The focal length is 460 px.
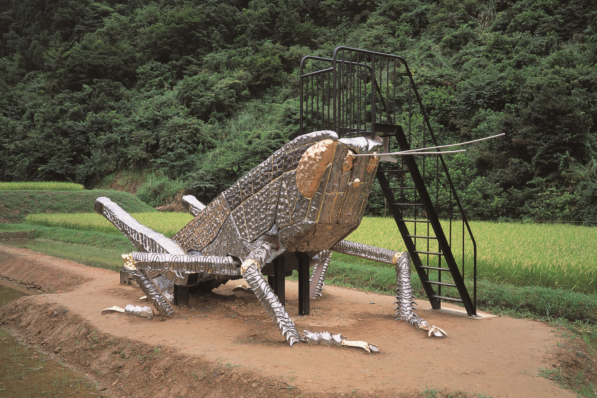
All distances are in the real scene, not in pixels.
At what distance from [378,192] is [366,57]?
13.2 meters

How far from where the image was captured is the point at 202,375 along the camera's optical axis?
3.72 meters

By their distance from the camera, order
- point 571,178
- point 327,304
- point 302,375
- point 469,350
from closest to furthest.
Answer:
point 302,375, point 469,350, point 327,304, point 571,178

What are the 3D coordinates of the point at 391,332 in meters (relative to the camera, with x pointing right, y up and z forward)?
(0.99, -1.42, 4.88)

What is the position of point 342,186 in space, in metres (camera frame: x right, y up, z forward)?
(0.43, 0.12, 4.49)

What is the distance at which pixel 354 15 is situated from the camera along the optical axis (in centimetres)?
2972

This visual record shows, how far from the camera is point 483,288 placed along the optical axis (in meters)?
6.80

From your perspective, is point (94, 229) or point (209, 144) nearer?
point (94, 229)

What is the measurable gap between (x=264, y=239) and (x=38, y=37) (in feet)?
138

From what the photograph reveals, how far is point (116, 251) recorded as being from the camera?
1359cm

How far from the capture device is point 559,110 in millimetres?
14320

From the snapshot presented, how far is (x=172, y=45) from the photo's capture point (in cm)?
3228

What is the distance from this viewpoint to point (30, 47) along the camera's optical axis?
3741 cm

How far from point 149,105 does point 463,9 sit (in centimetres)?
1898

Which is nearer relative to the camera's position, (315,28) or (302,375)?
(302,375)

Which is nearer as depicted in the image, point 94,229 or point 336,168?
point 336,168

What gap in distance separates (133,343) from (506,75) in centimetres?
1695

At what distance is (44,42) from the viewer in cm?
3828

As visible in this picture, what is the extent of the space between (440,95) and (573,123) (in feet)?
17.9

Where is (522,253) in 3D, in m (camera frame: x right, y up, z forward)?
(3.83, -0.93, 7.83)

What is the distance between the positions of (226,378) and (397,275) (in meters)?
2.43

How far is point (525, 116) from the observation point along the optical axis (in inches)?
589

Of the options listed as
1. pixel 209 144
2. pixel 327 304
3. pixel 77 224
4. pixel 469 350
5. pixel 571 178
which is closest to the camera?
pixel 469 350
